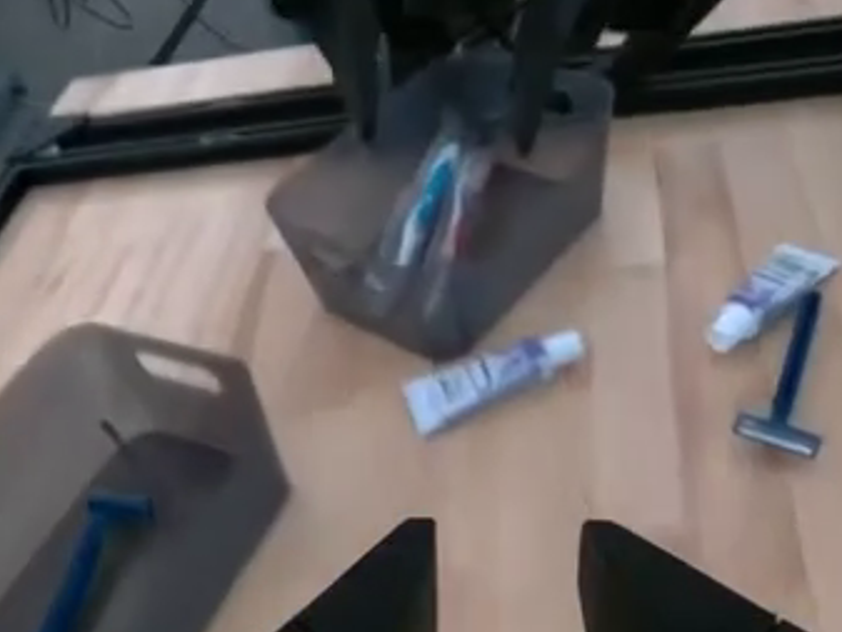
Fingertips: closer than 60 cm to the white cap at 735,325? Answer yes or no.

yes

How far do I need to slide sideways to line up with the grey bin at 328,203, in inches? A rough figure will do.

It comes to 3 in left.

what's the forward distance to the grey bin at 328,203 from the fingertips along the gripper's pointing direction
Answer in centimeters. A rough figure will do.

I'd say 44 cm.

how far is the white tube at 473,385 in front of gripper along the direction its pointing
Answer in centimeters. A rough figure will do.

33 cm or so.

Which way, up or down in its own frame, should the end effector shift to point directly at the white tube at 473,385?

Go down.

